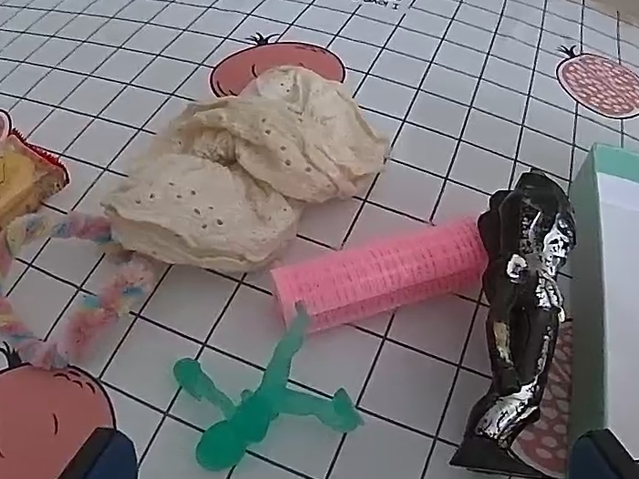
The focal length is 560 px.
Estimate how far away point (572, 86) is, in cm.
30.8
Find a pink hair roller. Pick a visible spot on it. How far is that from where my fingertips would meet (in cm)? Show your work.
Where the fingertips would meet: pixel (349, 427), depth ≈ 13.1 cm
Pink hair roller: pixel (389, 272), depth ≈ 19.2 cm
Ahead = object depth − fingertip depth = 19.2 − 13.1 = 6.1 cm
Right of the fingertips ≈ 1.4 cm
Down from the fingertips ≈ -3.8 cm
Total distance = √(ahead² + right² + down²) = √(6.1² + 1.4² + (-3.8)²) = 7.3 cm
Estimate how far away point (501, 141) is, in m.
0.27
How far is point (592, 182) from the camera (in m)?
0.22
